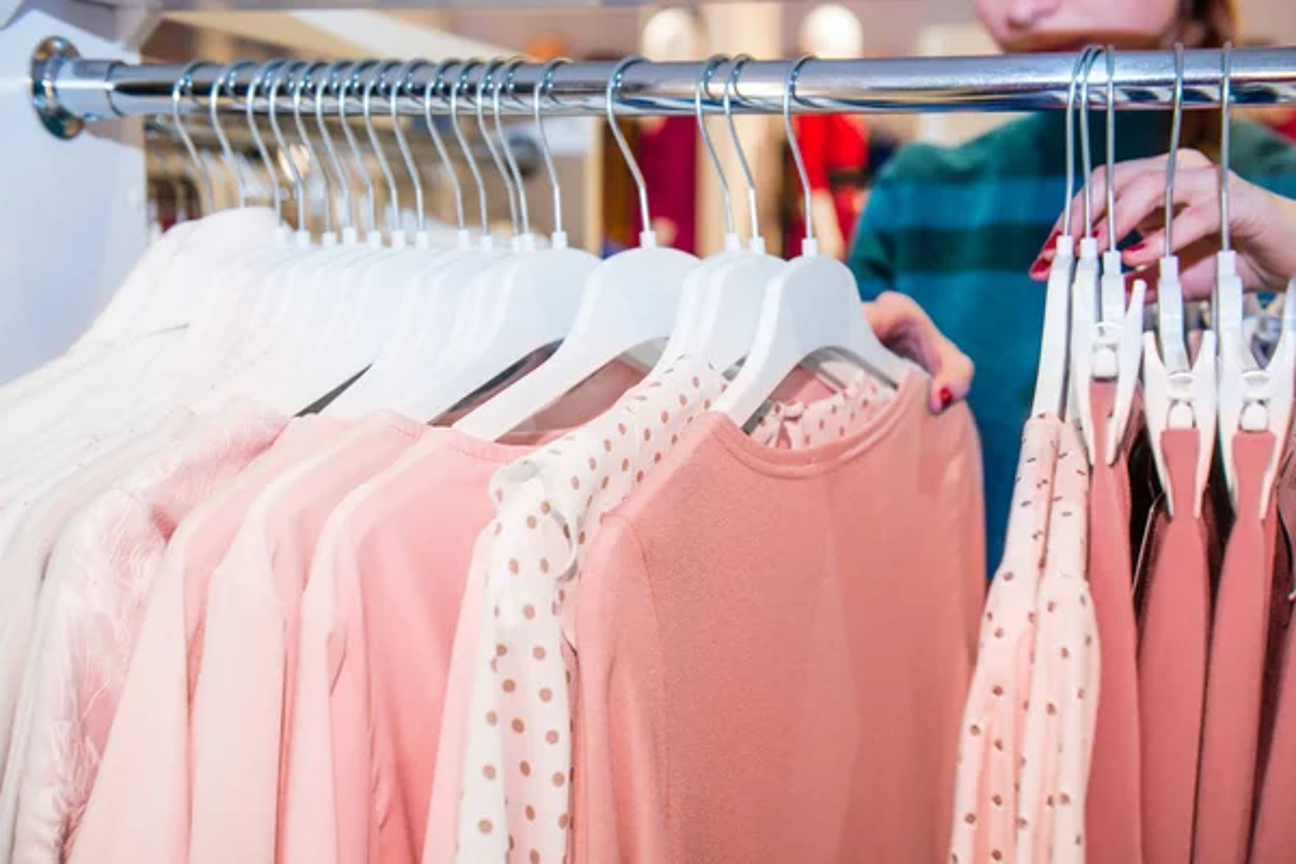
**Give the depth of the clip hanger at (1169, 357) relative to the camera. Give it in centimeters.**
That's 85.6 centimeters.

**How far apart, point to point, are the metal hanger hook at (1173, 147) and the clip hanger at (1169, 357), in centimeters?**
That's roughly 9.1 centimeters.

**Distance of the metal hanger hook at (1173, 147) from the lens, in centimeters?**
It's about 85.4 centimeters away.

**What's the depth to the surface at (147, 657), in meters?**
The camera is 0.798 meters from the surface at (147, 657).

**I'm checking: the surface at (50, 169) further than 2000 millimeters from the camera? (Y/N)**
N

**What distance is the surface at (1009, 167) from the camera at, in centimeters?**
Close to 119.5 centimeters.

